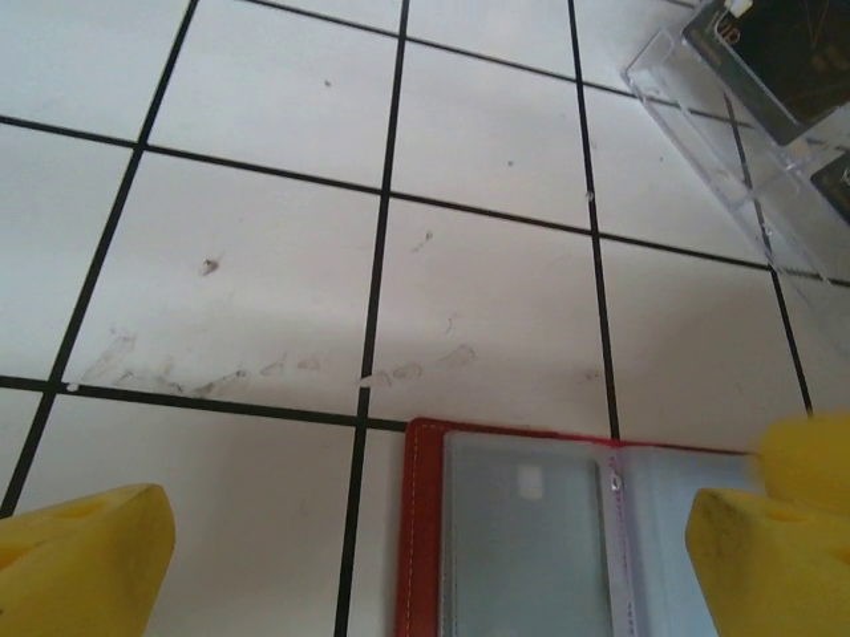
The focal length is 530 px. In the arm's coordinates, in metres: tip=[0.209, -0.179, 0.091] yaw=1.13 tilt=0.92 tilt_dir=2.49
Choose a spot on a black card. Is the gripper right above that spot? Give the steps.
Black card: pixel (797, 40)
Spot straight below the gripper: (358, 534)
Offset right in the image ~ 0.196 m
Offset up in the image ~ 0.227 m
Image right, in the arm's axes = (cos(yaw), sin(yaw)) = (cos(1.13), sin(1.13)) = (0.427, 0.904)
Image up, in the arm's axes = (-sin(yaw), cos(yaw)) = (-0.904, 0.427)
Move = offset right * image right + offset up * image up = 0.196 * (0.427, 0.904) + 0.227 * (-0.904, 0.427) = (-0.122, 0.274) m
New position = tip + move = (0.209, -0.179) + (-0.122, 0.274) = (0.087, 0.095) m
Length of the move = sqrt((-0.122)**2 + 0.274**2) = 0.300 m
Lined up (within 0.02 m)? 0.300 >= 0.02, so no
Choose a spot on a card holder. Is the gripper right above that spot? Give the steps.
Card holder: pixel (531, 531)
Spot straight below the gripper: (358, 534)
Offset right in the image ~ 0.060 m
Offset up in the image ~ 0.002 m
Image right, in the arm's axes = (cos(yaw), sin(yaw)) = (cos(1.13), sin(1.13)) = (0.427, 0.904)
Image up, in the arm's axes = (-sin(yaw), cos(yaw)) = (-0.904, 0.427)
Move = offset right * image right + offset up * image up = 0.060 * (0.427, 0.904) + 0.002 * (-0.904, 0.427) = (0.024, 0.055) m
New position = tip + move = (0.209, -0.179) + (0.024, 0.055) = (0.233, -0.124) m
Length of the move = sqrt(0.024**2 + 0.055**2) = 0.060 m
Lined up (within 0.02 m)? 0.060 >= 0.02, so no
